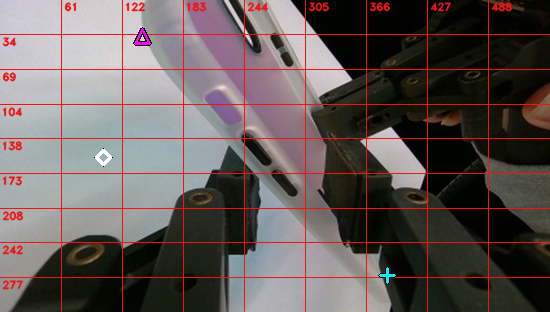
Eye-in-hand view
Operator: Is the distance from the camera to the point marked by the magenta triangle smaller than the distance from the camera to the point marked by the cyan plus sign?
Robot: No
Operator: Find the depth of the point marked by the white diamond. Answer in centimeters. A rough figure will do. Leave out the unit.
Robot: 15
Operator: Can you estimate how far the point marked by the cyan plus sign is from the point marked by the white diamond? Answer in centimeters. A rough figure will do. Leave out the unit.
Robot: 15
